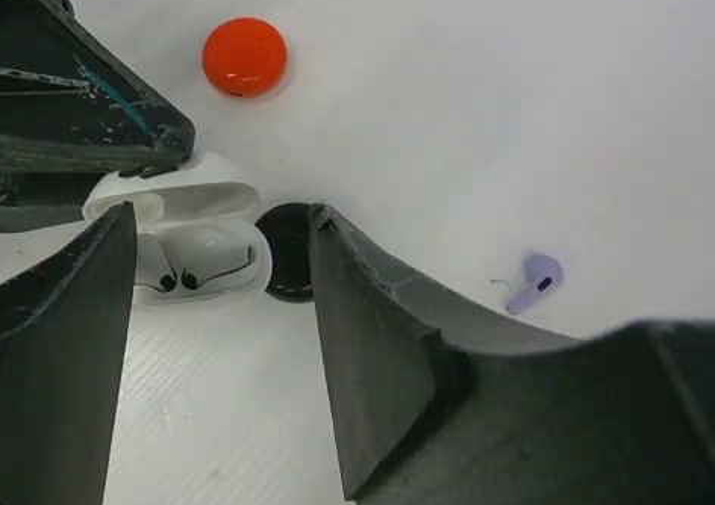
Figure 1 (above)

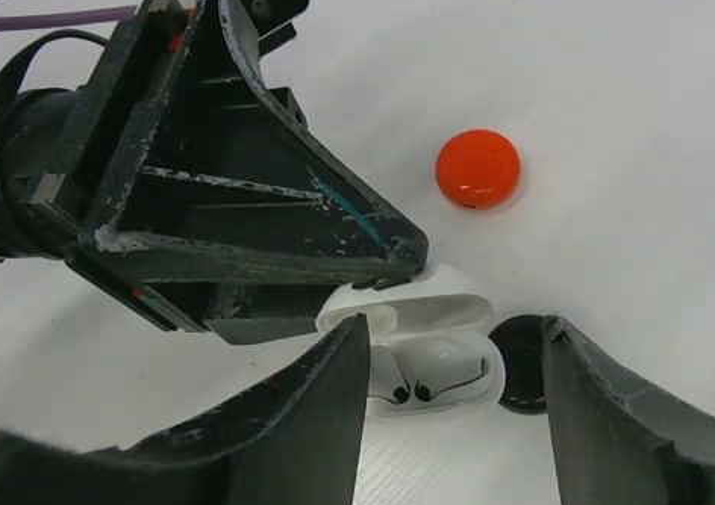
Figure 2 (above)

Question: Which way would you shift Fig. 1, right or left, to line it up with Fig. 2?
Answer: Right

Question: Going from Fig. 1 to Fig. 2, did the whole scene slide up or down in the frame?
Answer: Down

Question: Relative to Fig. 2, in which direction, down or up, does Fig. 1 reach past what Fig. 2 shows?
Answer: Down

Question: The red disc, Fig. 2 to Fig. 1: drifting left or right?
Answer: Left

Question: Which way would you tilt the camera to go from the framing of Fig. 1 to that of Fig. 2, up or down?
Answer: Up

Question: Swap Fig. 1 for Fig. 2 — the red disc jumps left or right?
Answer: Right

